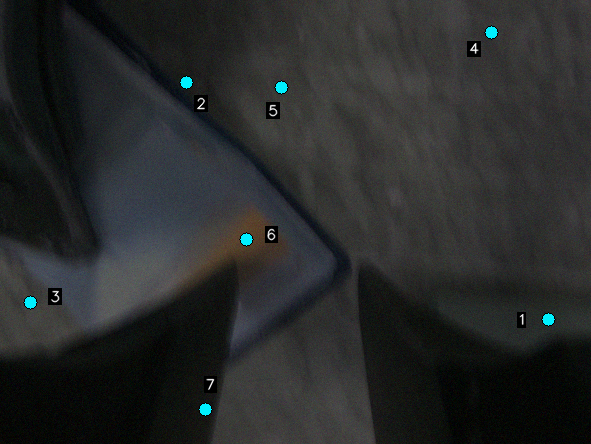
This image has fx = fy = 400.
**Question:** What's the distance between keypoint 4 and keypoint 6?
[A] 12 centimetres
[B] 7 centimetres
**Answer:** A

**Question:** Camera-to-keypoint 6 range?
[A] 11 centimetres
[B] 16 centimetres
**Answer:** B

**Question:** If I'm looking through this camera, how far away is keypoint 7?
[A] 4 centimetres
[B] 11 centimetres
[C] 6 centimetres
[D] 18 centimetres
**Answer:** B

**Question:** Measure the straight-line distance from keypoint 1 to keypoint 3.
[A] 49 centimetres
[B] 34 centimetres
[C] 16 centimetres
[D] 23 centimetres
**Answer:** D

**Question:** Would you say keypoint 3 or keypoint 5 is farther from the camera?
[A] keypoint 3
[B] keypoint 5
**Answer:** A

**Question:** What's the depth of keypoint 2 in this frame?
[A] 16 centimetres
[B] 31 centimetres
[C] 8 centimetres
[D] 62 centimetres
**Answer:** A

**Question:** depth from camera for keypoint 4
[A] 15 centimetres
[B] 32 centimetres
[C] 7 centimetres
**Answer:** A

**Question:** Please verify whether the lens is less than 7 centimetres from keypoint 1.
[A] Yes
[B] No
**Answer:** B

